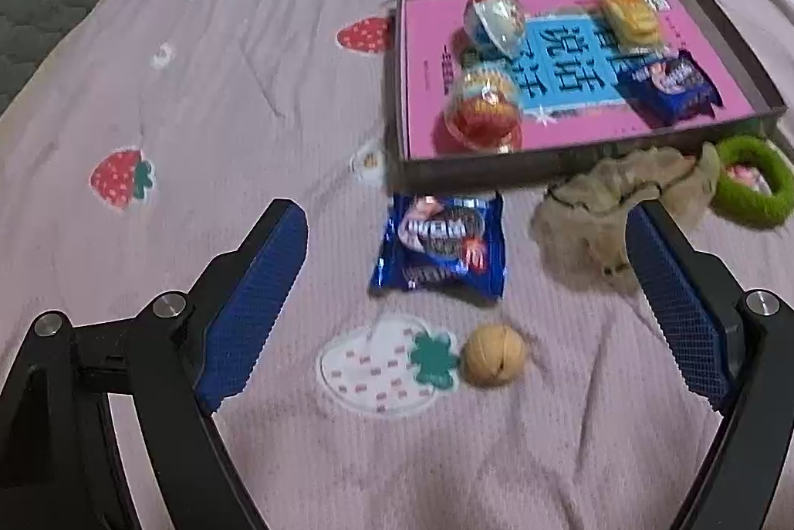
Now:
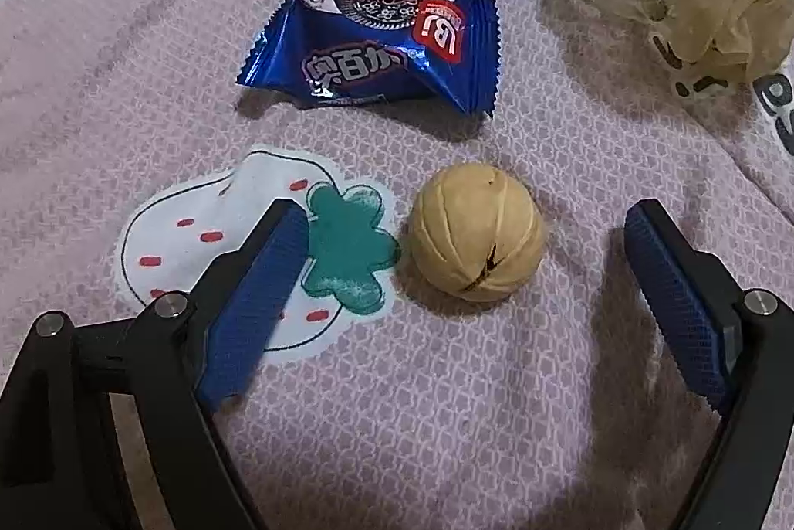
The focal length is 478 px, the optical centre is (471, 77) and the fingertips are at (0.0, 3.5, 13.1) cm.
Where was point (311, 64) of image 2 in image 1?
[409, 273]
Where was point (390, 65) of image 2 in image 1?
[451, 274]
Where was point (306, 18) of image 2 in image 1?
[405, 252]
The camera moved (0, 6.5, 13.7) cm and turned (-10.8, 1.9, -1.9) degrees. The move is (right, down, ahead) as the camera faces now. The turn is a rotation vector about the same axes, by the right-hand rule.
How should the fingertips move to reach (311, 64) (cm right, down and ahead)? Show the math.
Same point in image 1: (409, 273)
Lens distortion: too large to triangulate
Depth ≈ 13.7 cm
Right of the camera ≈ -4.8 cm
Down from the camera ≈ -0.4 cm
From the fingertips = (right, down, depth) - fingertips = (-4.8, -0.4, 13.7) - (0.0, 3.5, 13.1) = (-4.8, -3.9, 0.6) cm
Would the fingertips close on that exact spot? no
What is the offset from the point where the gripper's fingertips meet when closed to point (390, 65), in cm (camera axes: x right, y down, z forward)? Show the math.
Same point in image 1: (451, 274)
Lens distortion: too large to triangulate
Depth ≈ 13.2 cm
Right of the camera = (x - centre x) · depth / focal length = (390 - 471) · 13.2 / 478 = -2.2 cm
Down from the camera = (y - centre y) · depth / focal length = (65 - 77) · 13.2 / 478 = -0.3 cm
From the fingertips = (right, down, depth) - fingertips = (-2.2, -0.3, 13.2) - (0.0, 3.5, 13.1) = (-2.2, -3.8, 0.1) cm
Would the fingertips close on that exact spot? no
